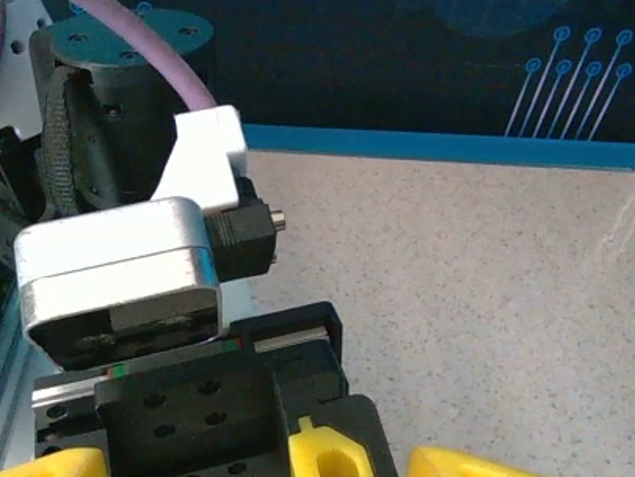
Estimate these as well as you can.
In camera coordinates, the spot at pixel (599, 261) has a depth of 0.631 m.
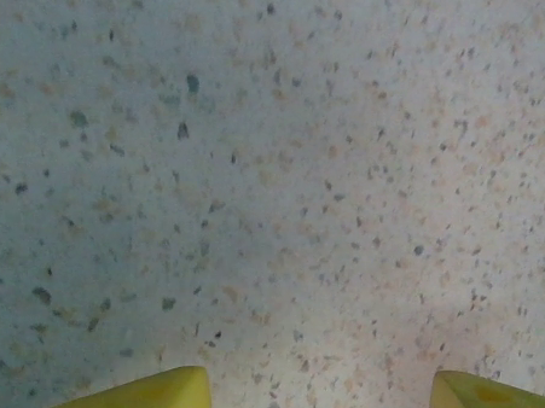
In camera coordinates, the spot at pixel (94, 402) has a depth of 0.076 m.
